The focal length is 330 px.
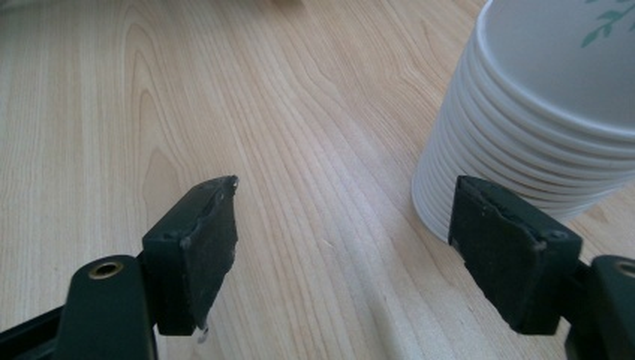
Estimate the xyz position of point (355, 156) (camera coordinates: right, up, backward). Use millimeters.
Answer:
(24, 14, -203)

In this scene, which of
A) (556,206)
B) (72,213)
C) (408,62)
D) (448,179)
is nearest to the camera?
(556,206)

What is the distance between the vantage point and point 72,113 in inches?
9.22

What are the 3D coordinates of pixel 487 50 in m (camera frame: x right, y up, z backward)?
(0.053, 0.040, -0.099)

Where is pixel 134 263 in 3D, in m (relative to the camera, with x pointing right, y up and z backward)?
(-0.038, -0.017, -0.067)

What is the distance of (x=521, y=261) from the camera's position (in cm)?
7.0

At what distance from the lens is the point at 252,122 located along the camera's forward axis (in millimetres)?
221

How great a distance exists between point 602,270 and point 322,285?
12.1 centimetres

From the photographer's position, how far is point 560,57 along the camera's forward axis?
0.079m

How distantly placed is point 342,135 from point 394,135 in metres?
0.034

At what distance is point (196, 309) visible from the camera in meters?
0.070

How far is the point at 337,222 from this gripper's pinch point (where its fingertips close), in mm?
72

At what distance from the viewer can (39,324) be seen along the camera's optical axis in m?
0.060

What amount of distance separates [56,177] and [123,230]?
0.067 meters

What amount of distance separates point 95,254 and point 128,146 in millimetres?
74

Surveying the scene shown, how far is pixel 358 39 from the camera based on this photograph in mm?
258

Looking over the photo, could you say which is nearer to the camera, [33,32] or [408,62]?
[408,62]

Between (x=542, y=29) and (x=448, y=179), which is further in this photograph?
(x=448, y=179)

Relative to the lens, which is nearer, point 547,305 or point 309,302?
point 547,305

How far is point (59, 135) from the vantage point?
0.224 m

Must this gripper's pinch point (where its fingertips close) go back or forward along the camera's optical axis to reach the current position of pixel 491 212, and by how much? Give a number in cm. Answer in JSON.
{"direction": "back", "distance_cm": 3.3}

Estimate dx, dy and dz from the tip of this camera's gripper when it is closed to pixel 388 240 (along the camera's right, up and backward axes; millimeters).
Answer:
(30, -26, -63)

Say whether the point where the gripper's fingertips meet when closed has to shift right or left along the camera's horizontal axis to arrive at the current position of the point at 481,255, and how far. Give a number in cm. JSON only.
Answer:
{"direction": "right", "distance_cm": 3.4}

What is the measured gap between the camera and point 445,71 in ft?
0.776

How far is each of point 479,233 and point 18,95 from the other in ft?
1.062

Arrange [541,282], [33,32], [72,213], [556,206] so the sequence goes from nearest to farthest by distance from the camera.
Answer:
[541,282] < [556,206] < [72,213] < [33,32]
